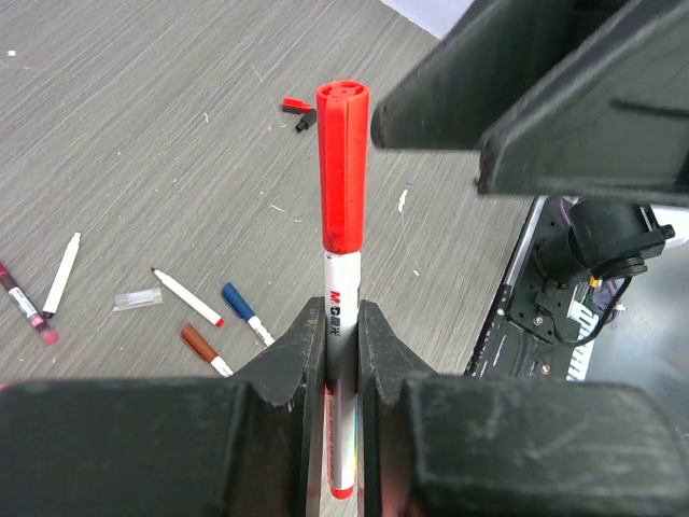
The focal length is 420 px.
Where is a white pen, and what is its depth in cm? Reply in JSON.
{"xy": [54, 298], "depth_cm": 37.3}
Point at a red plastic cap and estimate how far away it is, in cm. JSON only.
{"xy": [342, 101], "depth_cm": 9.4}
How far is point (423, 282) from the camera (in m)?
0.480
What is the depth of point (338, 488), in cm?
15.4
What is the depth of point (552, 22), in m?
0.140
